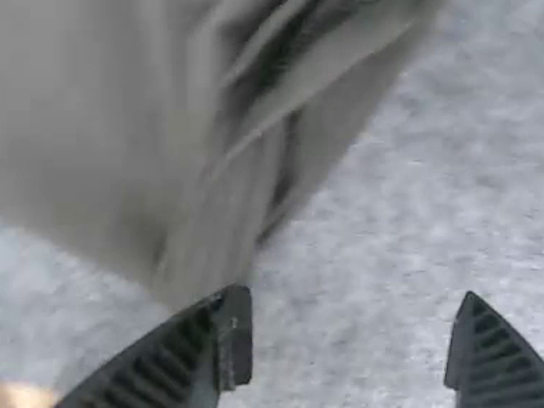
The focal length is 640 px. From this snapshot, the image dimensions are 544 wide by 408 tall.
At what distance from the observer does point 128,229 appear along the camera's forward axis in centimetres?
21.7

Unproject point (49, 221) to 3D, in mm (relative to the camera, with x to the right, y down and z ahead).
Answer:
(-73, 6, 215)

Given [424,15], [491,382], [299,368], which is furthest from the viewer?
[299,368]

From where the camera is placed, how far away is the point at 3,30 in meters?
0.20

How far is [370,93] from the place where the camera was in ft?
0.67

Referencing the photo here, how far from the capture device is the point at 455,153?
0.692ft

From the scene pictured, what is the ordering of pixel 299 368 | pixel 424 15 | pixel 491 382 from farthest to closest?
pixel 299 368, pixel 424 15, pixel 491 382

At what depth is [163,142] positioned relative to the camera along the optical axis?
0.680ft

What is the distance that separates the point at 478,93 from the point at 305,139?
57mm

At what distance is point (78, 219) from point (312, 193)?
7.8cm

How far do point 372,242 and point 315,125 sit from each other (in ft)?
0.15

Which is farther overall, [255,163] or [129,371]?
[255,163]

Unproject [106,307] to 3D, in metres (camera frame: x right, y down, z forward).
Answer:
(-0.057, 0.036, 0.226)

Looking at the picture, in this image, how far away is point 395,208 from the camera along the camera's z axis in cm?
21.6

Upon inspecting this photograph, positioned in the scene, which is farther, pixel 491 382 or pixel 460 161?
pixel 460 161

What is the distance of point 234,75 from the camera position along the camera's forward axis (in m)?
0.20

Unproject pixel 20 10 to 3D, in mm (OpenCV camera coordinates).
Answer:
(-74, -57, 193)

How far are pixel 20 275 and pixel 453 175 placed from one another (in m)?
0.15

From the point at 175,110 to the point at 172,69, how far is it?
13 millimetres

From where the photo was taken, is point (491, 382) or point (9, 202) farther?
point (9, 202)

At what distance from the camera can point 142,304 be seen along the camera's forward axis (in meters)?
0.23

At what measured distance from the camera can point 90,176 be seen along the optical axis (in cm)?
21.0

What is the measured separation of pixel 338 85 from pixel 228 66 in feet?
0.11
